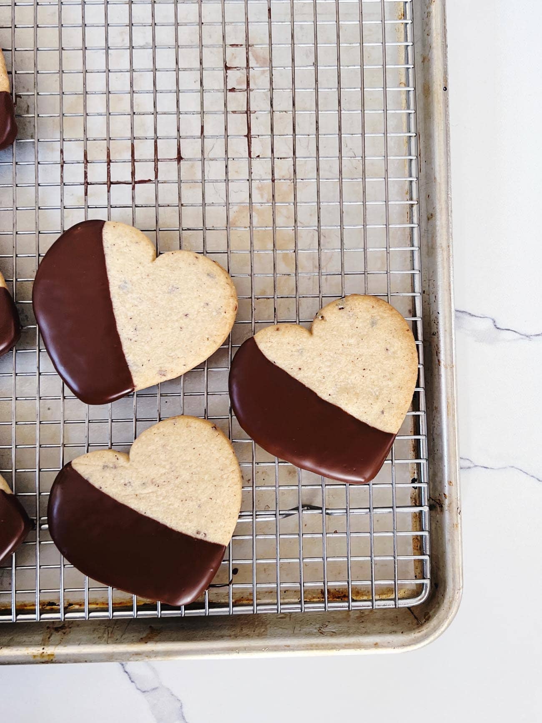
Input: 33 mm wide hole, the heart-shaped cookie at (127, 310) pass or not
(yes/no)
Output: no
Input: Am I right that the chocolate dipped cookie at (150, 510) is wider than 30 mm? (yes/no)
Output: yes
